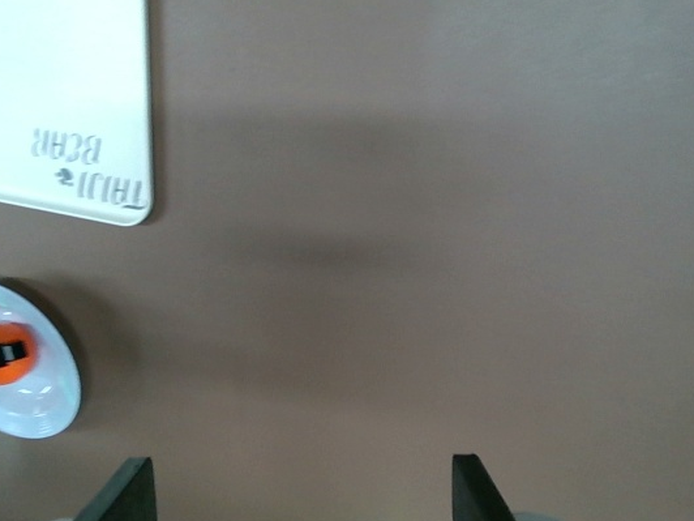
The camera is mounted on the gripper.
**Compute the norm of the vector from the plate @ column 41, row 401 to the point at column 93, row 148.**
34.4 cm

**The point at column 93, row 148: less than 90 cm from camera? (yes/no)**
yes

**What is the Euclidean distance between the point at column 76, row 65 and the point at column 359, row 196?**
30.0 cm

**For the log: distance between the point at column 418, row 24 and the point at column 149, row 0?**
23.9 cm

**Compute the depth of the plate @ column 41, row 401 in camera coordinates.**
62.6 cm

